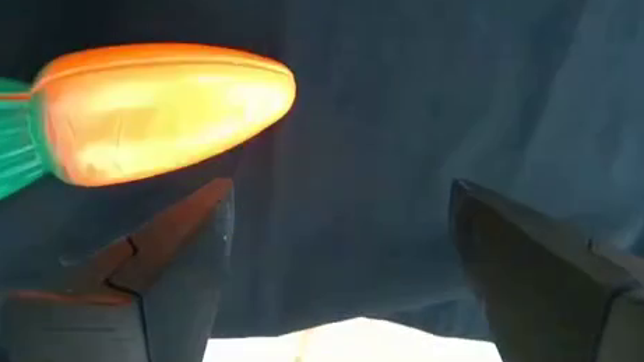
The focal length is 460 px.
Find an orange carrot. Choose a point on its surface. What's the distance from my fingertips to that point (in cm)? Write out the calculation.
Where the fingertips would meet: pixel (352, 197), depth ≈ 10.9 cm
Orange carrot: pixel (129, 116), depth ≈ 11.7 cm
Ahead = object depth − fingertip depth = 11.7 − 10.9 = 0.8 cm
Right of the fingertips ≈ -5.7 cm
Down from the fingertips ≈ -1.9 cm
Straight-line distance = √(ahead² + right² + down²) = √(0.8² + (-5.7)² + (-1.9)²) = 6.1 cm
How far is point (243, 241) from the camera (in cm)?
16.5
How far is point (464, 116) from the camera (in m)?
0.181
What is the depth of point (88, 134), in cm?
11.4
